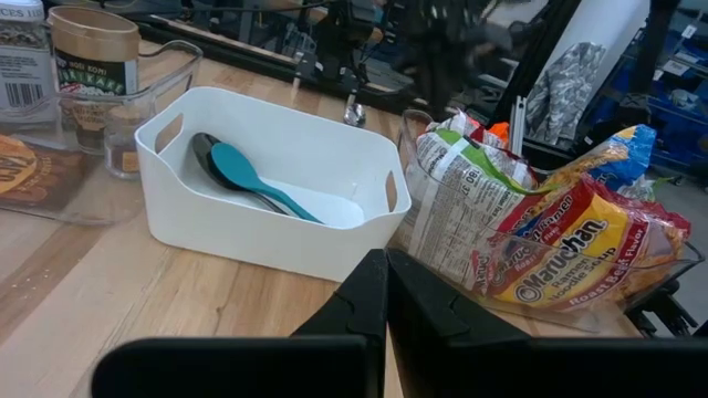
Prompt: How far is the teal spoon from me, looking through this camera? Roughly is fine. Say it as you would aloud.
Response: three hundred forty-nine millimetres

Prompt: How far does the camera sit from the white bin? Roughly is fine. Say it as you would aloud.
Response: three hundred eighty-three millimetres

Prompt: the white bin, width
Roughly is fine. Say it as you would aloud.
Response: one hundred ninety millimetres

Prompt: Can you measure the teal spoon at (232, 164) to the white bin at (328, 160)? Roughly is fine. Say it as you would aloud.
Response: ninety-seven millimetres

